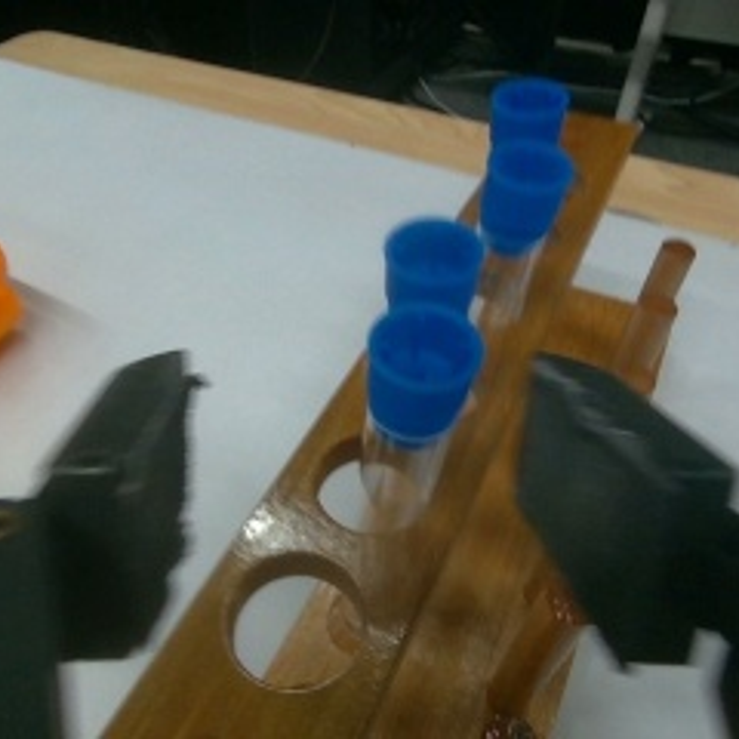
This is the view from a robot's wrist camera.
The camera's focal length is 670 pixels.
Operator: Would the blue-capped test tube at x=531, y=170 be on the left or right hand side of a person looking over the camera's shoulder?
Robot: right
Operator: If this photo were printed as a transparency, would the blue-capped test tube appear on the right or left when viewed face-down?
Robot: left
